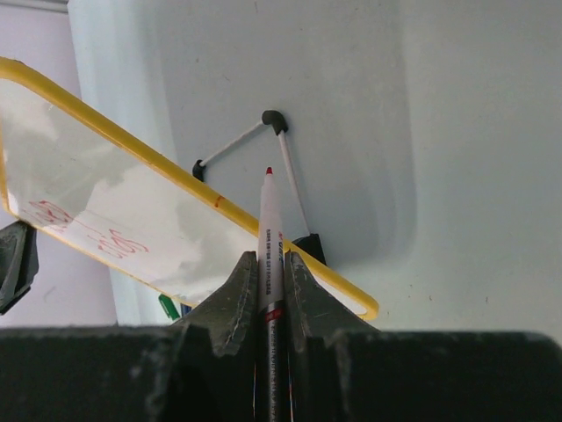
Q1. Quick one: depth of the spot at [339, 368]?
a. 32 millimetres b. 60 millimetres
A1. a

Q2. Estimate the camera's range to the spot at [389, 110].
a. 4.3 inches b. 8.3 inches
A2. b

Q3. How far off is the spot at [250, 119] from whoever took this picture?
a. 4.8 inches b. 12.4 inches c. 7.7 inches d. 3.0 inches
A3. b

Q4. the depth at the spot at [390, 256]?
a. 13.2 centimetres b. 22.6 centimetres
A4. b

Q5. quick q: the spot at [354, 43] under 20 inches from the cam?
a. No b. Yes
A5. b

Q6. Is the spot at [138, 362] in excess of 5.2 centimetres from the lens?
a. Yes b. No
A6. b

